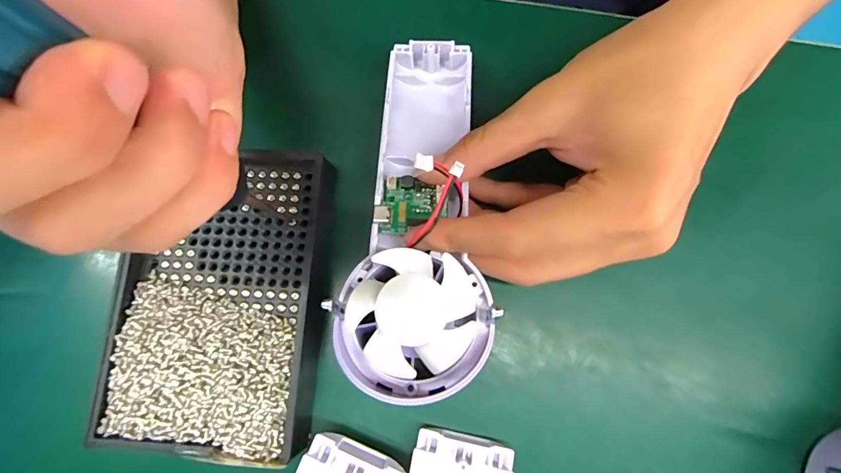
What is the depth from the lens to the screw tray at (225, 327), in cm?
19.3
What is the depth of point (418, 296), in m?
0.167
